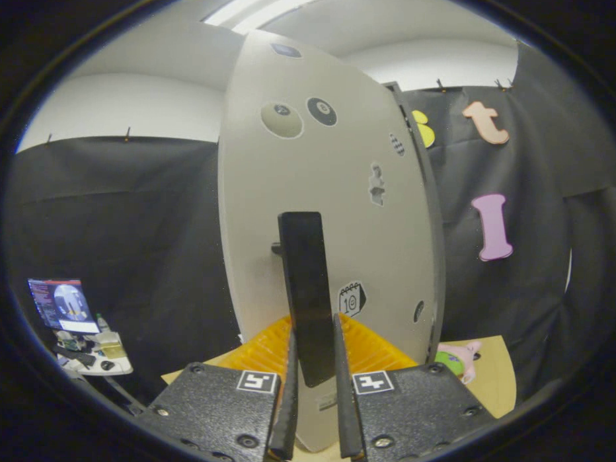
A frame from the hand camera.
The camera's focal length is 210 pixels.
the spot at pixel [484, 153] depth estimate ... 59.0 cm
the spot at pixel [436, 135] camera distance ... 71.8 cm
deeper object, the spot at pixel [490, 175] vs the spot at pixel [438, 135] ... The spot at pixel [438, 135]
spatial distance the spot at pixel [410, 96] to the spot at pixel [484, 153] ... 48.7 cm
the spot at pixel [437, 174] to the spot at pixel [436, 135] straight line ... 21.8 cm
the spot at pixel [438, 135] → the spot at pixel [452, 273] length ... 69.8 cm
